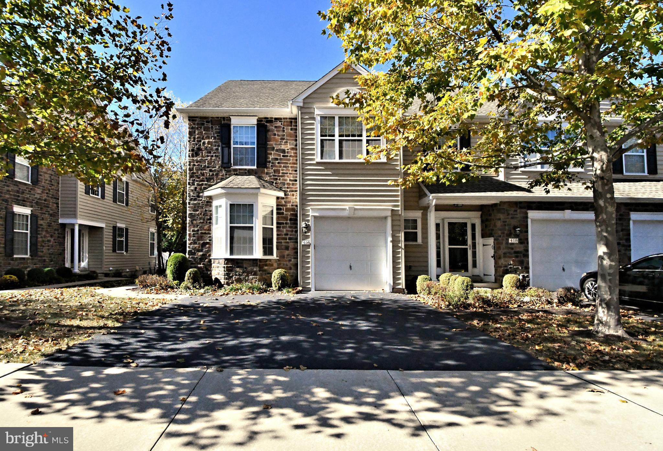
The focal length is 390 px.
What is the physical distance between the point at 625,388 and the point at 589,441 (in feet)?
5.95

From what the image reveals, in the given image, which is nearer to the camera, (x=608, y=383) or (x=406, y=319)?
(x=608, y=383)

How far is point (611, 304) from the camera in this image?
24.0ft

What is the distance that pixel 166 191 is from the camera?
19.9 metres

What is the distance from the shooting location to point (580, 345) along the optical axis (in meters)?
6.79

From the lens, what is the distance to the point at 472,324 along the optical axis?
8375mm

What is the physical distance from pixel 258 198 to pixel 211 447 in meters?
10.2

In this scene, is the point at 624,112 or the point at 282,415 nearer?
the point at 282,415

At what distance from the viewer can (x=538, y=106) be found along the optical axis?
383 inches

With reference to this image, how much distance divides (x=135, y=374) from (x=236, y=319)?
3361mm

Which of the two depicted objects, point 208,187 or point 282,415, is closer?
point 282,415

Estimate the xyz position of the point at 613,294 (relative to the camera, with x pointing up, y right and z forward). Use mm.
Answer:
(-1289, 5267, 7340)

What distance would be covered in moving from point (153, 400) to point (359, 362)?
2851 mm

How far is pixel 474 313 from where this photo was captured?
9516 mm

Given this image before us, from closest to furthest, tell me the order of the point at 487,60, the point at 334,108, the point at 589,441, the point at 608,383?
1. the point at 589,441
2. the point at 608,383
3. the point at 487,60
4. the point at 334,108

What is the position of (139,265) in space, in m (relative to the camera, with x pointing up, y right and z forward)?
(-2.56, -12.16, 24.86)

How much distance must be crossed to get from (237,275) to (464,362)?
893 centimetres

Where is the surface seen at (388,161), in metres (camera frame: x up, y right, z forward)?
(2.15, 1.90, 13.12)

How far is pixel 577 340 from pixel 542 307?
12.2 feet

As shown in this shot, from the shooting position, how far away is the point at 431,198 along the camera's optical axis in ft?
43.2

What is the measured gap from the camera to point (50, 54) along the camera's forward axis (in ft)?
24.1

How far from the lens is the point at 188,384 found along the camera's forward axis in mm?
4871

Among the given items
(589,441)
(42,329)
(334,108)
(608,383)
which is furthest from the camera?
(334,108)
